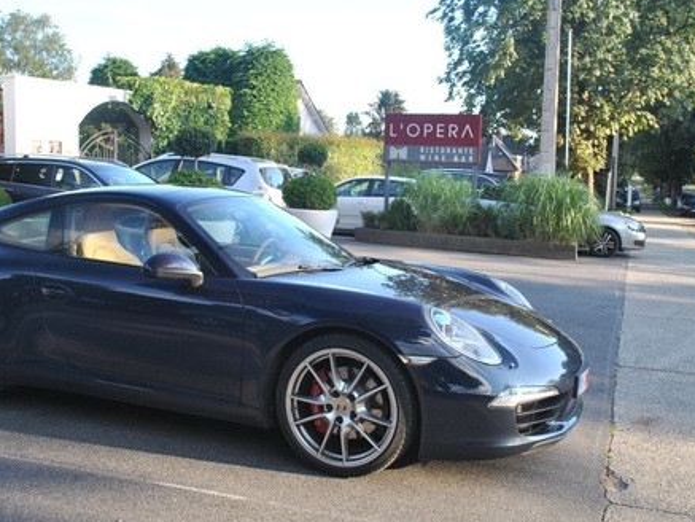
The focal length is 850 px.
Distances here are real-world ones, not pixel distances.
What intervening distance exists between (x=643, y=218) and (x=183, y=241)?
4638 cm

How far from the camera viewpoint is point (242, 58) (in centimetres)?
3865

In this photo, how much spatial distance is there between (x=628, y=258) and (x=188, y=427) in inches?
563

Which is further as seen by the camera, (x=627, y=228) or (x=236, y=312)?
(x=627, y=228)

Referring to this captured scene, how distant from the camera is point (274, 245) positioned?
5038mm

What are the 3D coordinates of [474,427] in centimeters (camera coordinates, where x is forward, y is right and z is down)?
(403, 60, 79)

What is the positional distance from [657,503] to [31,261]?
368 centimetres

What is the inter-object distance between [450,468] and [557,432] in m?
0.59

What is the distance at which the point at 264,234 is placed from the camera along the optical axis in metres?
5.09

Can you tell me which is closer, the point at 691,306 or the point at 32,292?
the point at 32,292

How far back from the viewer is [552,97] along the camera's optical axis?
781 inches

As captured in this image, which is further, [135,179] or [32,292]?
[135,179]

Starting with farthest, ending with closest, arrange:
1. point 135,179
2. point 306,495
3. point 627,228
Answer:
point 627,228 → point 135,179 → point 306,495

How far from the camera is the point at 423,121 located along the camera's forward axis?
758 inches

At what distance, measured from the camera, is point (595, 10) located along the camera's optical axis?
97.5 ft

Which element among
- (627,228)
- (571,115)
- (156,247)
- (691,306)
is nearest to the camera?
(156,247)

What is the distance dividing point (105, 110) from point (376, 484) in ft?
92.7

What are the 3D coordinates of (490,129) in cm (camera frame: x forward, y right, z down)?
(3549, 597, -547)

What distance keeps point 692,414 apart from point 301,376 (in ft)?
9.64

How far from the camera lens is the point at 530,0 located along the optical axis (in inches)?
1148

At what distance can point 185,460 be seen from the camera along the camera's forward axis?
172 inches

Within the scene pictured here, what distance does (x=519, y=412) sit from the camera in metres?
4.08

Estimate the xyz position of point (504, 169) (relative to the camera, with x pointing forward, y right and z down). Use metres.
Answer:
(63.69, 11.78, -6.84)
